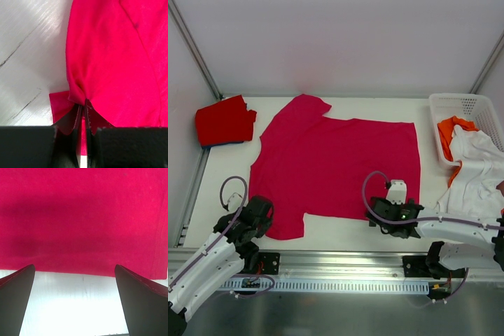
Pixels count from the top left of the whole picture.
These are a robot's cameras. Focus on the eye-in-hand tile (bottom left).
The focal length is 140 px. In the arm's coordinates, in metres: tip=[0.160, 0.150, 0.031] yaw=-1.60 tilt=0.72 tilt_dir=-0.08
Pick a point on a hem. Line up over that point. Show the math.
Hem: at (67, 268)
Going straight down, the gripper lands at: (73, 263)
Offset right in the picture ≈ -0.006 m
Offset up in the picture ≈ -0.007 m
Picture right, in the arm's axes = (cos(yaw), sin(yaw)) = (cos(-1.60), sin(-1.60)) = (-0.029, -1.000)
Picture up, in the arm's axes = (-sin(yaw), cos(yaw)) = (1.000, -0.029)
Move = offset right × picture right + offset up × picture up = -0.006 × (-0.029, -1.000) + (-0.007) × (1.000, -0.029) = (-0.007, 0.006) m
Target = tip + move = (0.160, 0.150) + (-0.007, 0.006) = (0.153, 0.156) m
Distance to move = √((-0.007)² + 0.006²) = 0.009 m
Lined up before moving (within 0.02 m)? 0.009 < 0.02, so yes
